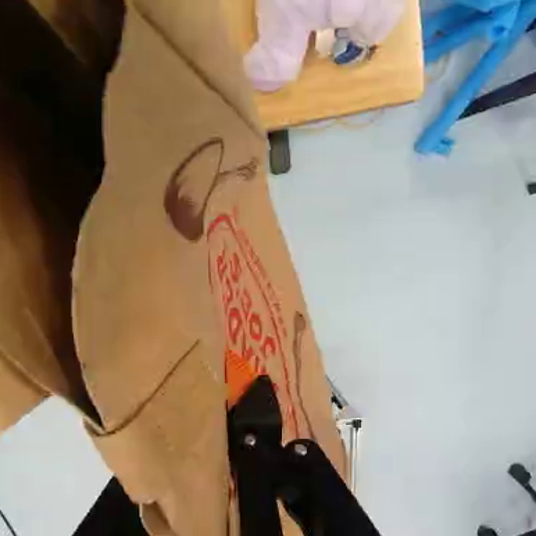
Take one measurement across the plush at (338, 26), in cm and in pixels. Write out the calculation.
True size ≈ 19.0 cm
Edges: (258, 26), (393, 26)
Size in the image = 393 - 258 = 135 px
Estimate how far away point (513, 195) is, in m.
1.248
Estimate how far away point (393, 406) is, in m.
1.446
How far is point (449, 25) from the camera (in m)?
0.996
